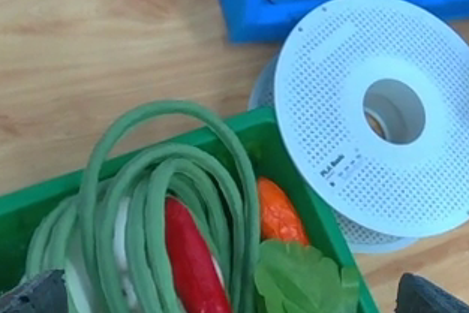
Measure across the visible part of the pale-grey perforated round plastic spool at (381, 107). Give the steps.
Physical span ≈ 19.8 cm
Endpoints: (313, 10), (463, 222)
Span in pixels = √((463 − 313)² + (222 − 10)²) = 260 px
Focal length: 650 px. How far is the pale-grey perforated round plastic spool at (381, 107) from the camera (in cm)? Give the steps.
Depth = focal length × physical span / span in pixels = 650 × 19.8 / 260 = 49.5 cm
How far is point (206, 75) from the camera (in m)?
0.531
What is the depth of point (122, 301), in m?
0.372
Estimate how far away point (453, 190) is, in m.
0.495
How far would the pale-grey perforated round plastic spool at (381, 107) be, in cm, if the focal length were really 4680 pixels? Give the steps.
Depth = focal length × physical span / span in pixels = 4680 × 19.8 / 260 = 356.4 cm
